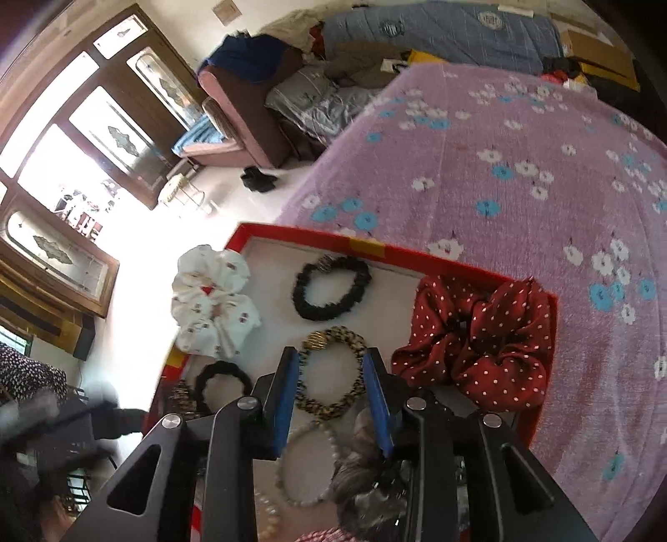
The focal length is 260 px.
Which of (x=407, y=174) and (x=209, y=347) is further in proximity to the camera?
(x=407, y=174)

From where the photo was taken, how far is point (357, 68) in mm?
1060

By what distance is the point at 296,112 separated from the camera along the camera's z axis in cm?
118.1

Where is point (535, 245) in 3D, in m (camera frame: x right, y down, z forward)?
(0.163, -0.033, 0.153)

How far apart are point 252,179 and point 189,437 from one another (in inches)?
69.90

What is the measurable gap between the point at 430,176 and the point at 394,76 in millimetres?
1242

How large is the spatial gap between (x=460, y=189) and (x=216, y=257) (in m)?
0.217

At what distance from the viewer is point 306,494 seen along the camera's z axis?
0.131 meters

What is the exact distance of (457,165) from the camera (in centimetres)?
21.0

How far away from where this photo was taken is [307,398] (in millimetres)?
159

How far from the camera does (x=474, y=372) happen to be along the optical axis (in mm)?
108

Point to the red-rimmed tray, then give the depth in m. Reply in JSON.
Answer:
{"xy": [417, 254], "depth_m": 0.154}

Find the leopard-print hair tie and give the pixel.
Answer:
(331, 371)

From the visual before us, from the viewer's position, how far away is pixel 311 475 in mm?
136

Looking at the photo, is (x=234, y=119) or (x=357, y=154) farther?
(x=234, y=119)

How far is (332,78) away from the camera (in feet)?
3.788

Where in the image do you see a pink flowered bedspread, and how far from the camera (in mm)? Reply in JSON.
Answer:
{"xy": [521, 175], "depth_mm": 180}

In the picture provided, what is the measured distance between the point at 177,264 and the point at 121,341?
93.40 inches

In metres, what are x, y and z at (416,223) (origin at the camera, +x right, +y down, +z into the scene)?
(0.073, -0.054, 0.202)
